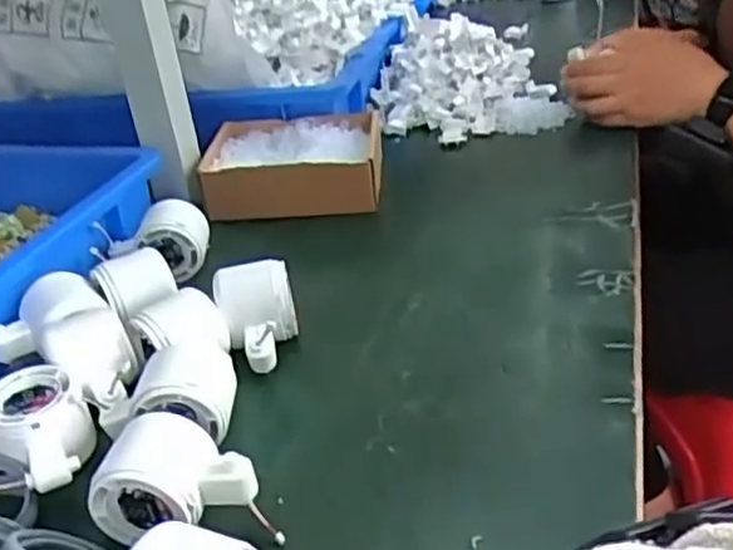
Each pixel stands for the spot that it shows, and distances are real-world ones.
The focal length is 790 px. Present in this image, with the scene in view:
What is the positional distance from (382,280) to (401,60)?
0.489 metres

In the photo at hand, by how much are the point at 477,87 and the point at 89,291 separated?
0.645 meters

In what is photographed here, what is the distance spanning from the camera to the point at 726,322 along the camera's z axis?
0.830 m

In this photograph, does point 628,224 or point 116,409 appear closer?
point 116,409

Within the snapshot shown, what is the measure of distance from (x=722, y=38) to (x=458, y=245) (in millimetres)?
562

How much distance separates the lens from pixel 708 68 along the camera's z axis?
854 millimetres

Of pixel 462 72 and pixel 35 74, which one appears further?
pixel 462 72

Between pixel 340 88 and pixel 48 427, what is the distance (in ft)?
1.737

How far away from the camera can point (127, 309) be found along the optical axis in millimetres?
584

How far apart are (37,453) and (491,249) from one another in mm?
397

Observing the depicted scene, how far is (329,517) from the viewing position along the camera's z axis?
440 mm

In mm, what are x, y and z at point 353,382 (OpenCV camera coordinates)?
(-9, 77, 564)

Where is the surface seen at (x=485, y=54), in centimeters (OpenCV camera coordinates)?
(16.6, -30.8, 111.5)

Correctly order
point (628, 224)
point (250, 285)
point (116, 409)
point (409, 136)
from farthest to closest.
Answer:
point (409, 136) > point (628, 224) > point (250, 285) > point (116, 409)

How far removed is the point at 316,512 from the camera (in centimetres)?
44.2

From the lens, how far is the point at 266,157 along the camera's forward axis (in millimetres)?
834

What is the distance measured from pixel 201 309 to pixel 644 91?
1.876 ft

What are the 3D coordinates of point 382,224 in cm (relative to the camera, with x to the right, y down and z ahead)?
(1.5, -4.9, 75.8)

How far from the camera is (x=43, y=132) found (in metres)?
0.995

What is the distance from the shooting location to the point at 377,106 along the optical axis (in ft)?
3.312

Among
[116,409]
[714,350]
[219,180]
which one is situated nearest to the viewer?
[116,409]

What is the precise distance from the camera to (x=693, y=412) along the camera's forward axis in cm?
93.5

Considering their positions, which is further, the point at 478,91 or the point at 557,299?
the point at 478,91
